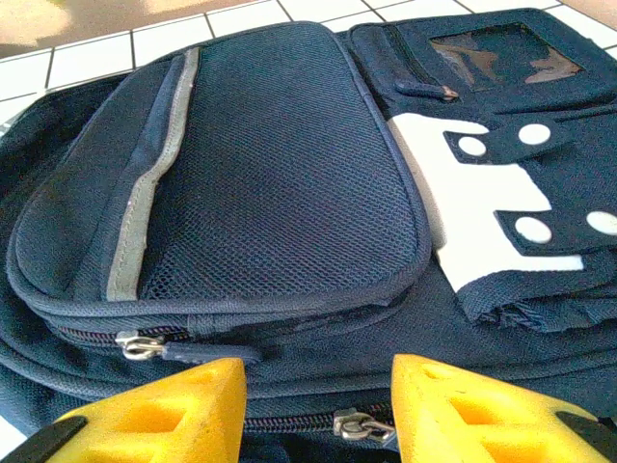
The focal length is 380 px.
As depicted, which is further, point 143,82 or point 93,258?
point 143,82

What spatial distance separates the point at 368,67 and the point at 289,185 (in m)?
0.122

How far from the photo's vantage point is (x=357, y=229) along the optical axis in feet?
0.492

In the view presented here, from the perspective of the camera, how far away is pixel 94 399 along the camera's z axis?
0.396 feet

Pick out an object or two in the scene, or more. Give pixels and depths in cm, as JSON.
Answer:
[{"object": "white patches", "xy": [472, 232], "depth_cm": 15.9}]

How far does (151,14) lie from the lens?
53.9 centimetres

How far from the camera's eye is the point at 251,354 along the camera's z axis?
0.122 m

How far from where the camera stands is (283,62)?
0.243 metres

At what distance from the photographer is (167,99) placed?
9.00 inches

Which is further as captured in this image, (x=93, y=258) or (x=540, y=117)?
(x=540, y=117)

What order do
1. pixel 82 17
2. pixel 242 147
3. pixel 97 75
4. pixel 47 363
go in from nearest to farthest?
1. pixel 47 363
2. pixel 242 147
3. pixel 97 75
4. pixel 82 17

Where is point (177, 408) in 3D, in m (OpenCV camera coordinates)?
(-0.024, 0.032, 0.070)

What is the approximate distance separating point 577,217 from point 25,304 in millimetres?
221

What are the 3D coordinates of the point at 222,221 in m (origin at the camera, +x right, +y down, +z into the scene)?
(-0.036, -0.006, 0.159)

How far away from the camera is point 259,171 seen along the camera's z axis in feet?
0.588

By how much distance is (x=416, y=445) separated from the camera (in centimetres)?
7.4

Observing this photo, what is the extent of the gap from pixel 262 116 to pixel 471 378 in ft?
0.567

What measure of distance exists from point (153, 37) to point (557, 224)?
0.512 m
